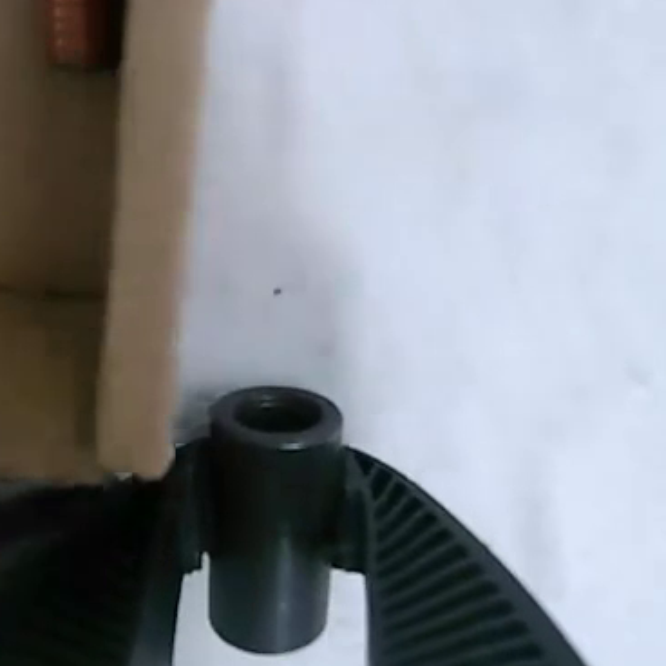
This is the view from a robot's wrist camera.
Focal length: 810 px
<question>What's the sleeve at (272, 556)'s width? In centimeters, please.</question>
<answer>It's about 1.9 centimeters across.</answer>
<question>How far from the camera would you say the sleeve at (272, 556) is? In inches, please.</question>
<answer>4.8 inches.</answer>
